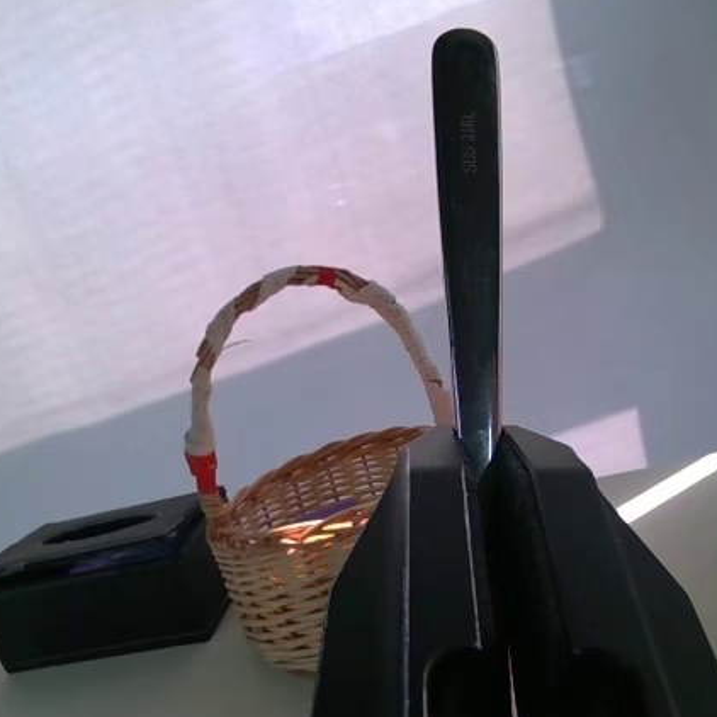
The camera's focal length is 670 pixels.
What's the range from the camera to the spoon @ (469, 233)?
I'd say 8.8 cm.
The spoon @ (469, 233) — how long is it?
Approximately 5.7 cm.
